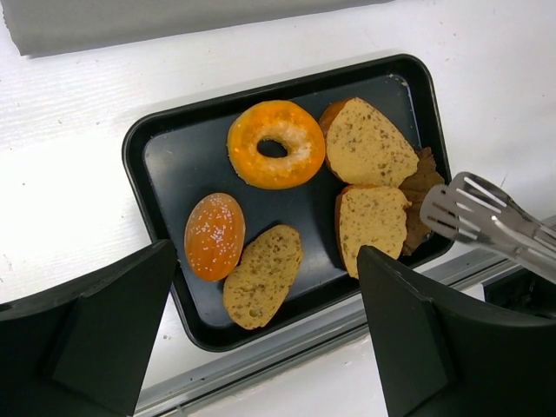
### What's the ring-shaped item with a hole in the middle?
It looks like a bagel or a ring doughnut.

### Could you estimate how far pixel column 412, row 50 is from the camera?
Depth: 39.7 cm.

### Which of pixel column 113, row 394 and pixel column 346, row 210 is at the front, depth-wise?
Pixel column 113, row 394 is closer.

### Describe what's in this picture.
A dark tray of bread pieces and a ring-shaped bake sits on a white surface, with dark gripper fingers at the bottom and a slotted metal utensil at the right.

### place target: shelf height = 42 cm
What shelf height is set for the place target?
42 cm

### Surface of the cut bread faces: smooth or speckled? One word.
Speckled

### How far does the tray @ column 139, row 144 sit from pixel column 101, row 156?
3.6 cm

